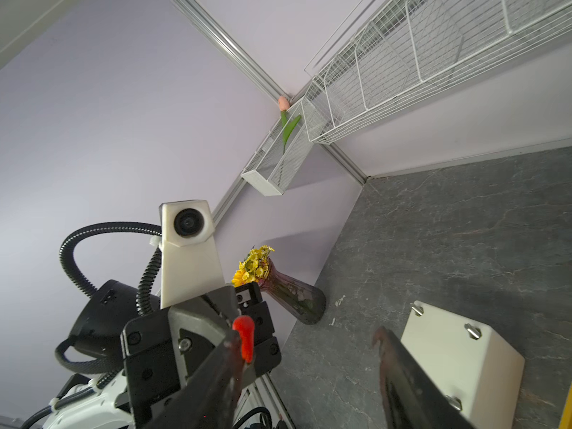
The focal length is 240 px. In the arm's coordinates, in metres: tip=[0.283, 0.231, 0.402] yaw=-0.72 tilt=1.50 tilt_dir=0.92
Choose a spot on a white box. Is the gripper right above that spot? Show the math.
White box: pixel (456, 356)
Where the gripper would land: below the image
Error right in the image: about -0.032 m
Error up in the image: about 0.110 m
Image right, in the arm's axes = (cos(yaw), sin(yaw)) = (cos(-0.72), sin(-0.72)) = (0.752, -0.659)
Image up, in the arm's axes = (-sin(yaw), cos(yaw)) = (0.659, 0.752)
Move = error right * image right + error up * image up = -0.032 * (0.752, -0.659) + 0.110 * (0.659, 0.752) = (0.048, 0.104) m
New position = tip + move = (0.283, 0.231) + (0.048, 0.104) = (0.331, 0.335) m
Length of the move = sqrt(0.048^2 + 0.104^2) = 0.115 m
Lined up (within 0.02 m)? 0.115 >= 0.02, so no
